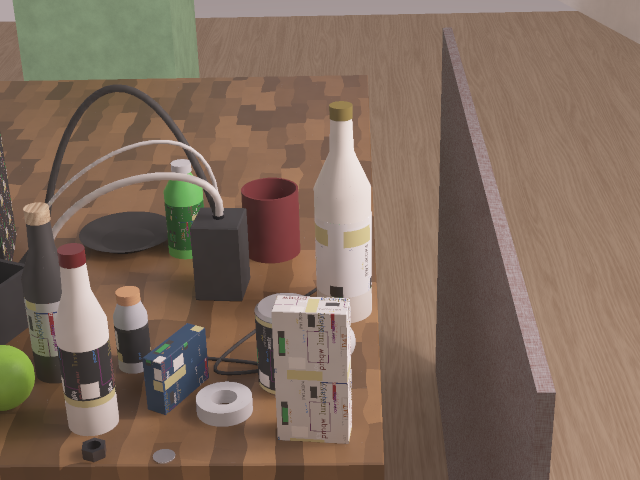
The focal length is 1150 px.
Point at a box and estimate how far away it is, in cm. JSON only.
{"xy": [175, 368], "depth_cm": 138.9}
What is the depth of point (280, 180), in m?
1.771
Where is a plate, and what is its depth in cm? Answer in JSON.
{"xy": [125, 232], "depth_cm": 184.6}
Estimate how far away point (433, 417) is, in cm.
270.8
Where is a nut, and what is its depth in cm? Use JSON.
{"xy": [94, 449], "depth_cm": 131.1}
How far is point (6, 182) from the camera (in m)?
1.791
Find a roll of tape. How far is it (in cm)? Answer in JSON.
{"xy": [227, 411], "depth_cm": 136.2}
